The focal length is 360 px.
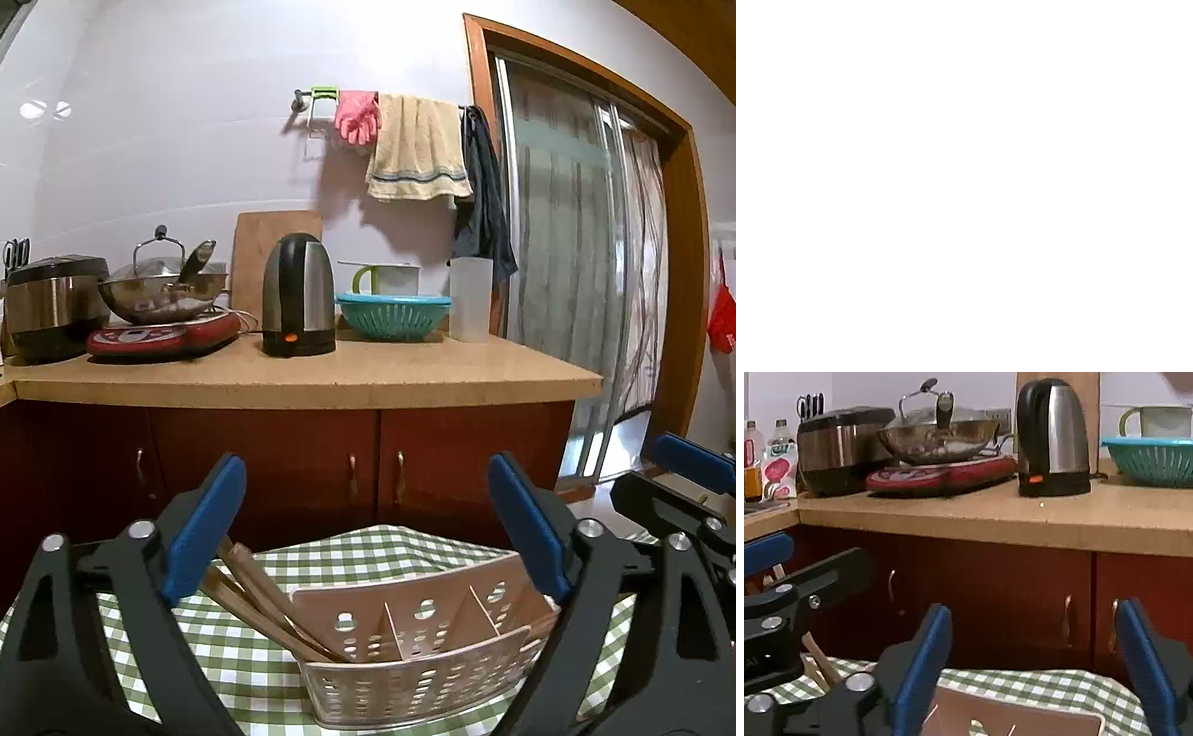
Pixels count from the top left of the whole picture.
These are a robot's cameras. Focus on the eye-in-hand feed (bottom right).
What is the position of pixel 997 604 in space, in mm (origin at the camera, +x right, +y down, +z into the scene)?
(49, 86, 617)

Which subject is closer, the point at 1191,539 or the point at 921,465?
the point at 1191,539

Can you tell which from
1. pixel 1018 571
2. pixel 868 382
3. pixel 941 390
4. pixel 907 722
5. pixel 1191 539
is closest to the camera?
pixel 907 722

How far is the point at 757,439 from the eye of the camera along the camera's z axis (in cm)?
106.2

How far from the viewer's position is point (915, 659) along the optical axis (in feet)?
0.293

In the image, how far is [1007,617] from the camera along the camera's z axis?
61.5cm

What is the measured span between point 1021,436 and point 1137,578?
350 millimetres

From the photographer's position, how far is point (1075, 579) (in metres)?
0.526

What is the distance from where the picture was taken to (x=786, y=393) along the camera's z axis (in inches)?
51.24

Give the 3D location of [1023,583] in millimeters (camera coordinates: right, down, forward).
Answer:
(87, 48, 576)

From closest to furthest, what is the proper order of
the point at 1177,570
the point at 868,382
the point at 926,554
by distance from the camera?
1. the point at 1177,570
2. the point at 926,554
3. the point at 868,382

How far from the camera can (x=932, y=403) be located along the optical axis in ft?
2.530

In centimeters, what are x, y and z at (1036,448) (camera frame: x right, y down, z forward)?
(12.4, -19.5, 64.6)

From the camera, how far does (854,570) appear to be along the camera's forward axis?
0.539 feet

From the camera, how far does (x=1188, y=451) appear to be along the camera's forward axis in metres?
0.600

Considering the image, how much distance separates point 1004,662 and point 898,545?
29.7 centimetres

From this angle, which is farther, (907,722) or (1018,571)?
(1018,571)

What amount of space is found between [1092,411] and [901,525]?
619mm

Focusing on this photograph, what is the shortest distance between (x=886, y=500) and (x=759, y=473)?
23.31 inches

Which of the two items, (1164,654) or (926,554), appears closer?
(1164,654)

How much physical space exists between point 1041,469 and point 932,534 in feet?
0.773

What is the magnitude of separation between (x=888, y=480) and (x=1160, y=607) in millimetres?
634

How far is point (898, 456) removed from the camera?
2.905 feet
